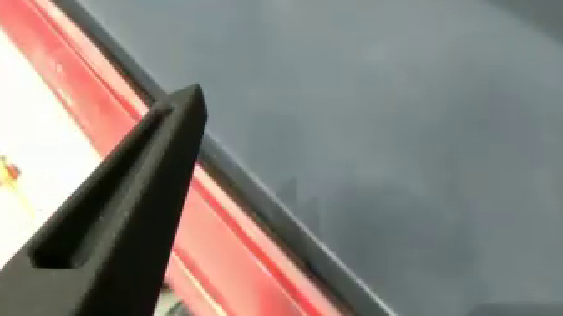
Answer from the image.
[request] the surface at column 353, row 270 vs the surface at column 231, row 81, which is further away
Answer in a sentence.
[reply] Ranking the surface at column 353, row 270 and the surface at column 231, row 81 by depth, the farther comes out as the surface at column 231, row 81.
[request] Judge whether the surface at column 371, row 10 lies more than 30cm away from the camera. Reply YES or NO.
[reply] NO
[request] For the log: distance between the surface at column 475, row 139 and the surface at column 547, row 303 (cm)? Answer in a sentence.
[reply] Between the surface at column 475, row 139 and the surface at column 547, row 303, the distance is 6.0cm.
[request] What is the distance between the camera and the surface at column 547, row 303 (cm)? Answer in a sentence.
[reply] The camera depth at the surface at column 547, row 303 is 14.8cm.
[request] closer to camera: the surface at column 298, row 256 or the surface at column 191, row 77? Answer in a sentence.
[reply] Looking at the surface at column 298, row 256 and the surface at column 191, row 77, what sits nearer the lens is the surface at column 298, row 256.
[request] From the camera, how far is the surface at column 475, row 139 (cm)? Answer in a sentence.
[reply] The image puts the surface at column 475, row 139 at a depth of 18.2cm.
[request] How far does the surface at column 298, row 256 sit from the surface at column 371, row 10 (cm)? Answer in a sentence.
[reply] Between the surface at column 371, row 10 and the surface at column 298, row 256, the distance is 11.2cm.
[request] Length of the straight line joining the surface at column 353, row 270 and the surface at column 231, row 81 (cm)? Answer in a sentence.
[reply] Measured in 3D, the distance from the surface at column 353, row 270 to the surface at column 231, row 81 is 9.1cm.
